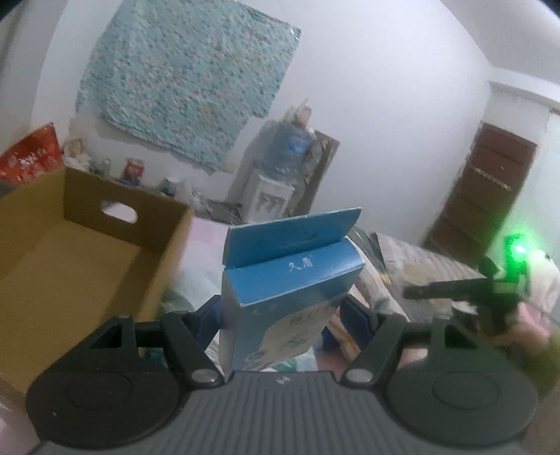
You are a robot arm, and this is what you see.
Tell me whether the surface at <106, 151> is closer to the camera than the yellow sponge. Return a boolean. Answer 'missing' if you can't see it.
missing
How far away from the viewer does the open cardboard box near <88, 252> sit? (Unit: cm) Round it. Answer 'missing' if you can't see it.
The open cardboard box near <88, 252> is at a depth of 36 centimeters.
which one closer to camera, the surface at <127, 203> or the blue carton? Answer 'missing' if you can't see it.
Between the surface at <127, 203> and the blue carton, the one that comes first in depth is the blue carton.
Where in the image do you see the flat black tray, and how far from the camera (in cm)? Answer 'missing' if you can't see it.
missing
